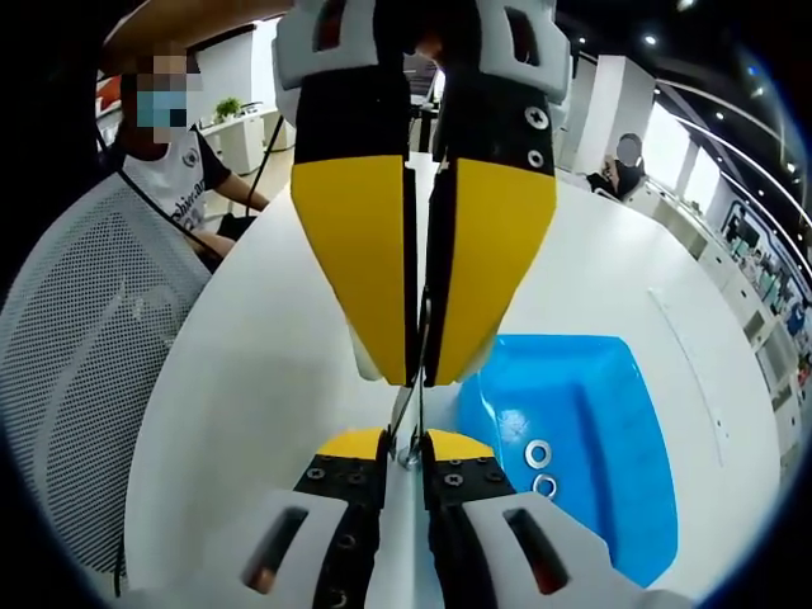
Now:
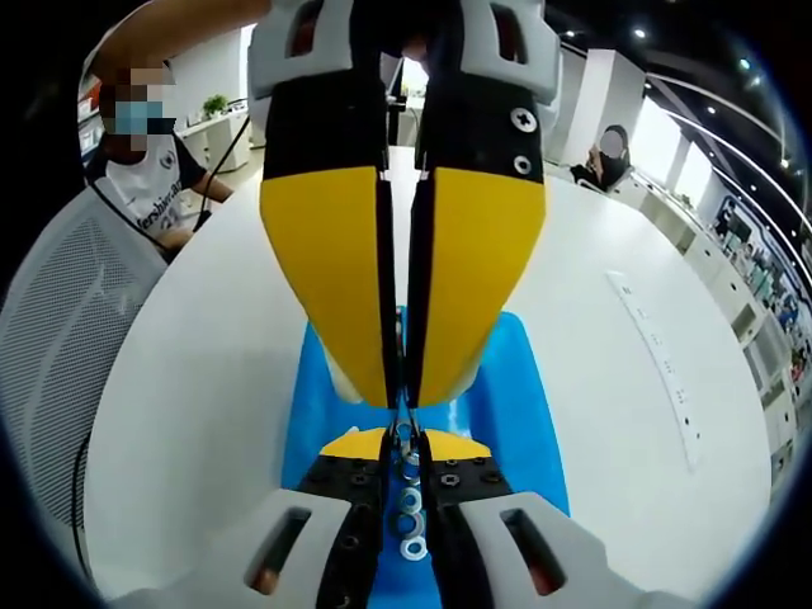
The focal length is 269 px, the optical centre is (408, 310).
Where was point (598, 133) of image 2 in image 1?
[611, 140]
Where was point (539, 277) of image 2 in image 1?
[604, 296]
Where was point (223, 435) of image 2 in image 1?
hidden
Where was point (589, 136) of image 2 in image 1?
[602, 142]
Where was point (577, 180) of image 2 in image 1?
[594, 189]
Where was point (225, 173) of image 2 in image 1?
[242, 175]
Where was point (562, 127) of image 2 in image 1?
[575, 133]
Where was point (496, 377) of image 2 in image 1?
[602, 395]
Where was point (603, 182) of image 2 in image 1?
[619, 190]
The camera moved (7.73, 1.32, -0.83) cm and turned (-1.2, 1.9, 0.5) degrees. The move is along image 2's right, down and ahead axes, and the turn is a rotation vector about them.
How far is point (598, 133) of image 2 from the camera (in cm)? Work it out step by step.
Same point in image 1: (611, 140)
Lens distortion: too large to triangulate
Depth: about 244.7 cm
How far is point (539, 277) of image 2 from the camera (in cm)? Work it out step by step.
Same point in image 1: (604, 296)
Lens distortion: too large to triangulate
Depth: about 27.2 cm
